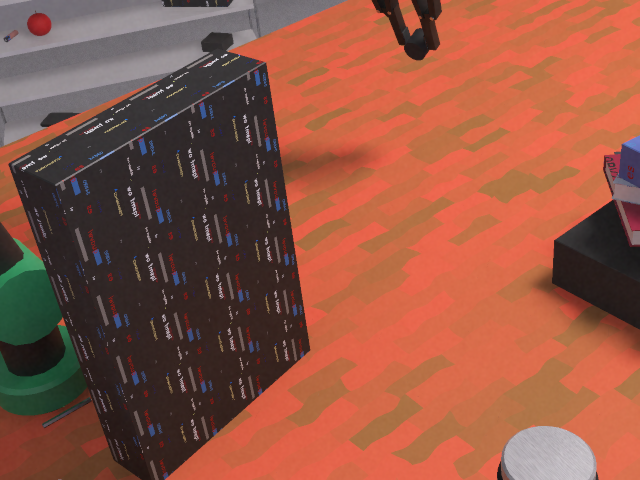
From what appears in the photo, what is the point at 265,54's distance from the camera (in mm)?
1492

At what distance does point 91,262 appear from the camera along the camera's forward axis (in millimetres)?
661

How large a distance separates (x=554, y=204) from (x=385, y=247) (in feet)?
0.68

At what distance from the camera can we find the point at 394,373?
880 mm

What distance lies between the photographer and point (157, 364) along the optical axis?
2.460 feet

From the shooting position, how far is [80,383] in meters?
0.89

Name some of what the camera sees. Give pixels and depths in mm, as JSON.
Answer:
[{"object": "box", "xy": [171, 256], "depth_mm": 722}]

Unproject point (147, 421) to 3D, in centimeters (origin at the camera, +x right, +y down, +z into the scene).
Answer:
(-14.2, 14.9, 76.2)

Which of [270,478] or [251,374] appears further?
[251,374]

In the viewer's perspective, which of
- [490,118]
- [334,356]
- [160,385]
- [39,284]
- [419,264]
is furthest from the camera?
[490,118]

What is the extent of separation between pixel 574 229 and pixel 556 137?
0.938 ft

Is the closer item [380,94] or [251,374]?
[251,374]

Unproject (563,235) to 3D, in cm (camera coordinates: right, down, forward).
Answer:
(24.4, -0.5, 93.1)

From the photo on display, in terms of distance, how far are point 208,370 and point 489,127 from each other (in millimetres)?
595

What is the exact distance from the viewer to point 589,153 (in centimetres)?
115.3

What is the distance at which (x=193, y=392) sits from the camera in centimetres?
79.7

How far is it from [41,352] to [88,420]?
0.08 meters

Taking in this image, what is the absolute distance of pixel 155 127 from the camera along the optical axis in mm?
667
